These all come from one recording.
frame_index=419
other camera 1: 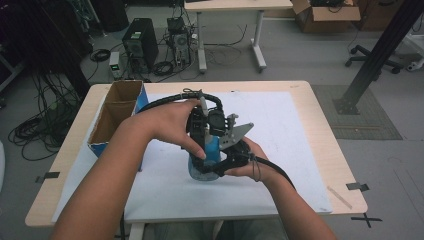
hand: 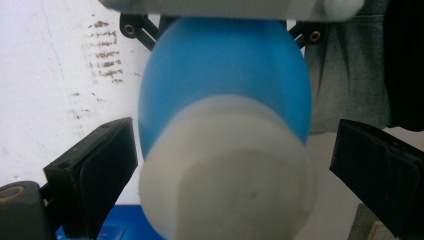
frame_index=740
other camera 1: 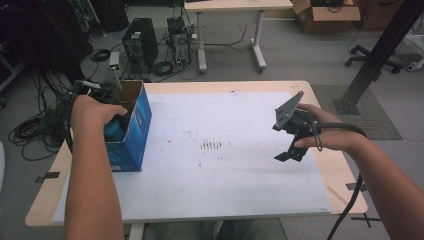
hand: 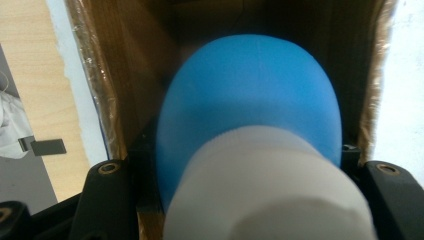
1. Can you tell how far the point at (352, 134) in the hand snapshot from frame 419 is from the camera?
9.9 centimeters.
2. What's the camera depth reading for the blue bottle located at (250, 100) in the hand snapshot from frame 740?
7.4 centimeters.
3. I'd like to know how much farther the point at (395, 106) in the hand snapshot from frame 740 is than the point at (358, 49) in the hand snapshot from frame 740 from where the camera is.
15.8 centimeters.
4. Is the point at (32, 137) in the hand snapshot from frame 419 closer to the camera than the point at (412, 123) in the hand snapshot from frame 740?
No.
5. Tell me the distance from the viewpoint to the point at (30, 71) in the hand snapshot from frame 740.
25.7 centimeters.
